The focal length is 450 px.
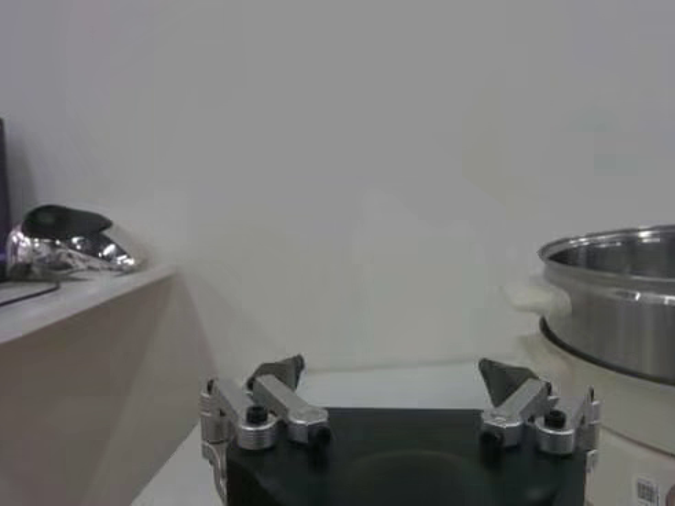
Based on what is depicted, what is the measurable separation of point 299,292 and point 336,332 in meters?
0.089

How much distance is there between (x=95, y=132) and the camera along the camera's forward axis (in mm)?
751

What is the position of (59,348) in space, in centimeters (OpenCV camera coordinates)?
(-48.2, 16.6, 82.5)

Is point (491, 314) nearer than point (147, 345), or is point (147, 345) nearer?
point (491, 314)

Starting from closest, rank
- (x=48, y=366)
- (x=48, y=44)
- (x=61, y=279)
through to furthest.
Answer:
(x=61, y=279) < (x=48, y=44) < (x=48, y=366)

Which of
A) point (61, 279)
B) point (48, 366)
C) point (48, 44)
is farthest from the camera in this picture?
point (48, 366)

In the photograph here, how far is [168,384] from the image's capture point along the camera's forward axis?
80.8cm

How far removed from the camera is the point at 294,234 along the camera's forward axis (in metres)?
0.726

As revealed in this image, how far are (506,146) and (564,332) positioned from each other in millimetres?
363

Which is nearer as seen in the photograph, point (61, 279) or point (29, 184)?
point (61, 279)

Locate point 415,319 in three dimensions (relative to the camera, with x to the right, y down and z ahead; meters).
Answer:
(0.126, 0.107, 0.718)

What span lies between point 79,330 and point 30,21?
0.498 metres

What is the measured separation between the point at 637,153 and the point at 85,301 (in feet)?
2.507

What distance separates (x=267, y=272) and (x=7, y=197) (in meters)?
0.428

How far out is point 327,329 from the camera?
29.30 inches

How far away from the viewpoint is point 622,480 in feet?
1.109

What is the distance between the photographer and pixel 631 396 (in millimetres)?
316

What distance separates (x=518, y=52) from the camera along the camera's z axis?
2.055 feet

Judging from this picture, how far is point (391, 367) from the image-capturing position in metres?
0.728

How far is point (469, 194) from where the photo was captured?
0.671 metres

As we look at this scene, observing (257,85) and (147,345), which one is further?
(147,345)

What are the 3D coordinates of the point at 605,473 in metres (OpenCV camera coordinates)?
(0.220, 0.182, 0.351)

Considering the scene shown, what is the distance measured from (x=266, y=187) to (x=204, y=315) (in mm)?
240
